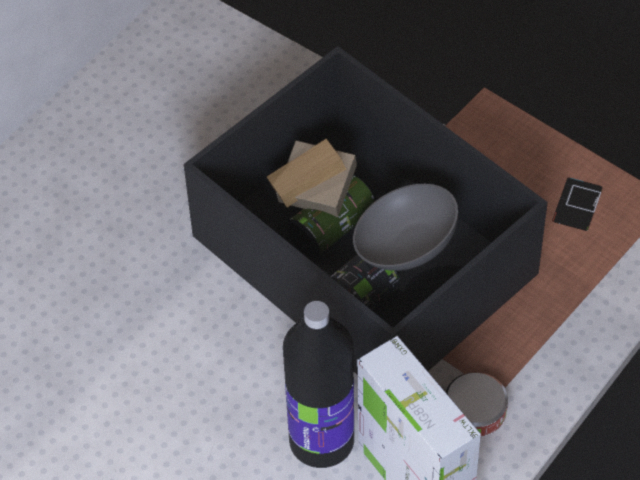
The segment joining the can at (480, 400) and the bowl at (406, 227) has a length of 0.27 m.
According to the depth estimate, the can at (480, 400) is 2.57 m from the camera.
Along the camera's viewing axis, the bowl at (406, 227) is 2.68 m out.
